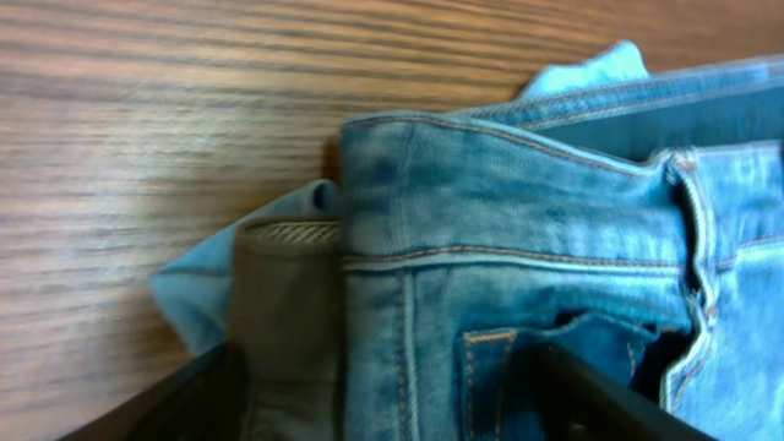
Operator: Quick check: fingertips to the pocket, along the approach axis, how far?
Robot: 0.9 centimeters
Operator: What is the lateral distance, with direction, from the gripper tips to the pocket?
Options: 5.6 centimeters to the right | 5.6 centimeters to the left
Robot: 5.6 centimeters to the right
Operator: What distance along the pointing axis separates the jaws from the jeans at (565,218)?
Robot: 2.1 centimeters
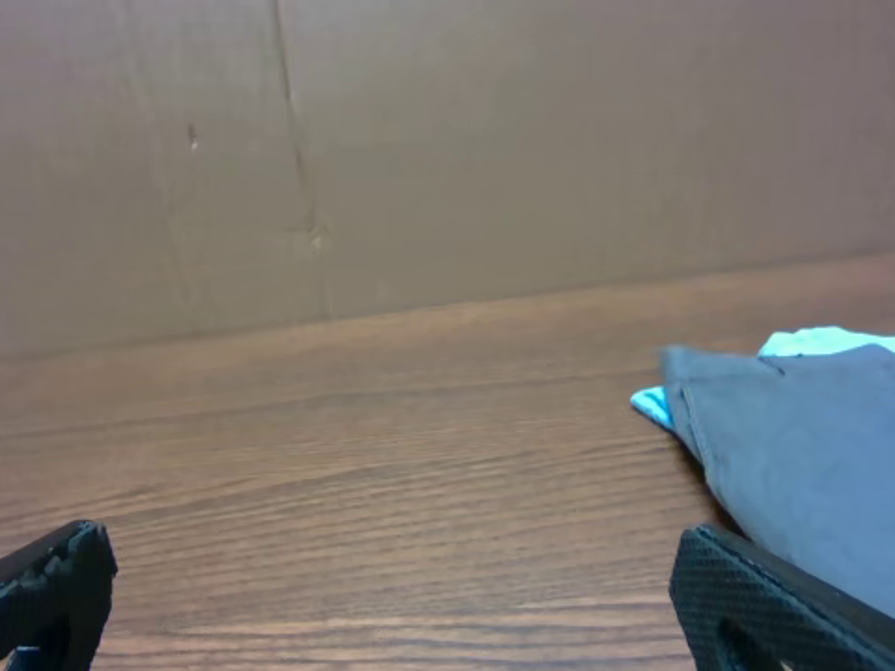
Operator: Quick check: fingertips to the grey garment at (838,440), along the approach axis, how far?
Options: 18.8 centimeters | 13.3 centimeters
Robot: 18.8 centimeters
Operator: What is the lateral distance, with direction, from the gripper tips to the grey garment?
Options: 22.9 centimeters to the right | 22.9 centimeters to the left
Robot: 22.9 centimeters to the right
